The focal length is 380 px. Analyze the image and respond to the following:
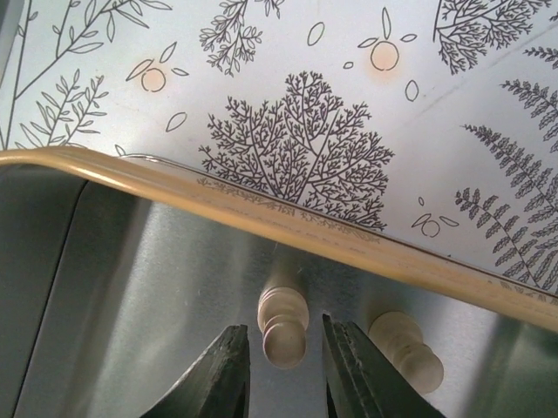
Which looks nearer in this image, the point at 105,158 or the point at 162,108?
the point at 105,158

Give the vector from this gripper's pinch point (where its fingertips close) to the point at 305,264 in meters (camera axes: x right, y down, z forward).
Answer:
(0.005, -0.017, 0.024)

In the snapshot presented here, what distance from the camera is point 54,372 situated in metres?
0.119

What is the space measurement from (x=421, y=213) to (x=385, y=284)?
26 millimetres

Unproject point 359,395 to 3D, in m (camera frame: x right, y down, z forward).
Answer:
(0.013, 0.031, 0.061)

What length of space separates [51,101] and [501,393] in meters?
0.177

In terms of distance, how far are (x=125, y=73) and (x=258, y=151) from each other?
0.047m

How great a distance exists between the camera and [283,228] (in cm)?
6.4

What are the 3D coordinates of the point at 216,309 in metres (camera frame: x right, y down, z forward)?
(-0.020, 0.032, 0.120)

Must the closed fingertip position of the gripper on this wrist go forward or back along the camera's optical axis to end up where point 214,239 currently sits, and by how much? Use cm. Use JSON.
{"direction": "forward", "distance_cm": 2.3}

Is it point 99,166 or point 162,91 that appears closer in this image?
point 99,166

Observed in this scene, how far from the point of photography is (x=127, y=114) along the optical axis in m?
0.117

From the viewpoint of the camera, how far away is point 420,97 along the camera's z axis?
0.119 metres

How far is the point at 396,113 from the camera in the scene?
119 mm

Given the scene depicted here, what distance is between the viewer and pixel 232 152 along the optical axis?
11.9 cm

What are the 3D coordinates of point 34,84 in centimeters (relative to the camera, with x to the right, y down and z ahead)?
(-7.5, -3.8, 11.6)

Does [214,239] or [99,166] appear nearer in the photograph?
[99,166]

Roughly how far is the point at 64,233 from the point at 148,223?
24mm

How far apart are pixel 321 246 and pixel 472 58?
93 mm

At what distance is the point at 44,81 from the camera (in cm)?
11.6

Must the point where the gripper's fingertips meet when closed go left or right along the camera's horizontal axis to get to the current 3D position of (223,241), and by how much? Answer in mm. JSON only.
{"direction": "left", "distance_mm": 21}

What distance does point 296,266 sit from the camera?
0.392 feet

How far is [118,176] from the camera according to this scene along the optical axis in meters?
0.064

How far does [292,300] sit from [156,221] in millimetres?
48

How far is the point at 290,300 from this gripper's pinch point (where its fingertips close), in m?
0.018
